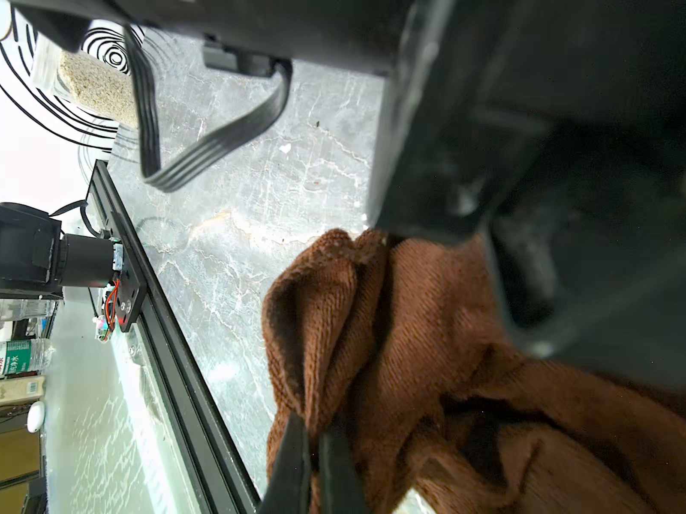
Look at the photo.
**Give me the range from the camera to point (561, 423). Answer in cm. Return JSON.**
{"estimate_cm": 9.6}

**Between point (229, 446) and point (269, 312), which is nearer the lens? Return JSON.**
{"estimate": "point (269, 312)"}

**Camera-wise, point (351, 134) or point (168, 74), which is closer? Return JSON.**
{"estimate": "point (351, 134)"}

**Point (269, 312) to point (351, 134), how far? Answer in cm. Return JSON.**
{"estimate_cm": 12.2}

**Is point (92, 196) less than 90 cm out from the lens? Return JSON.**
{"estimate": true}

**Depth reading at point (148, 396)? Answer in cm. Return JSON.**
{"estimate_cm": 27.6}

